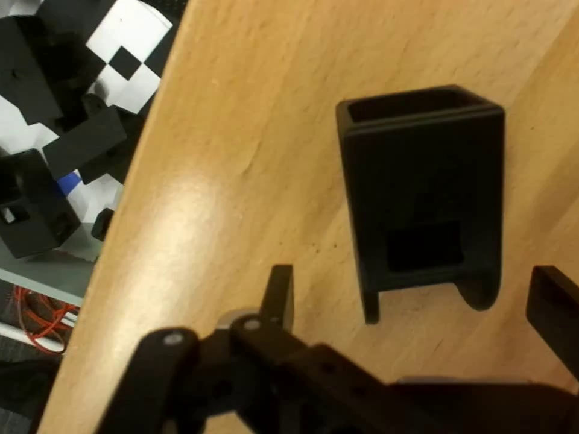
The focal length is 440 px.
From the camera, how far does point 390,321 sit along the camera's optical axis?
0.660 ft

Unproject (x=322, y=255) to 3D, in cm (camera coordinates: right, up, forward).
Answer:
(1.4, -1.6, 18.7)

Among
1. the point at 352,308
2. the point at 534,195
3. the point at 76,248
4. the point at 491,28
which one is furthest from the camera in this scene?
the point at 76,248

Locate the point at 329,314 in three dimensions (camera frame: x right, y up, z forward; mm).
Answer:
(18, -44, 200)

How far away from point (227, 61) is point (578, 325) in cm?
14.0

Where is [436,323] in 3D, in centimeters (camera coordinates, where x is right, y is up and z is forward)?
(6.9, -5.0, 20.1)

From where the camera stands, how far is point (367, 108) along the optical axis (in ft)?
0.48

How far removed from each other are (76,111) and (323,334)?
0.991 feet

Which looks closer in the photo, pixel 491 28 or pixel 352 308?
pixel 491 28

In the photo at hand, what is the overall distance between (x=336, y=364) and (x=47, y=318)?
1.51 meters

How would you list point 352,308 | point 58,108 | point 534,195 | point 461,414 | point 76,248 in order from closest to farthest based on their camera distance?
point 461,414 → point 534,195 → point 352,308 → point 58,108 → point 76,248

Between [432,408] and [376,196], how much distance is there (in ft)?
0.20

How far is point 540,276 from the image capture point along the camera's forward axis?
14.4 centimetres

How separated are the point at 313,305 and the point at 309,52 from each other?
0.11m

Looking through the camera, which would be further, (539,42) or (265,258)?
(265,258)

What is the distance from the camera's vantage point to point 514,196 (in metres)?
0.17

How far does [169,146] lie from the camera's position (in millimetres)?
169

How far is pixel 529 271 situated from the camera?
0.19m

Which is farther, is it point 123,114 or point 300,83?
point 123,114

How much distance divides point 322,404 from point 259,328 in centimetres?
3.5

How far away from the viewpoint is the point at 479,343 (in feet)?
0.68

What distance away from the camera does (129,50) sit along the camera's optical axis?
0.38 meters

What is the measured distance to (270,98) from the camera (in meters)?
0.16
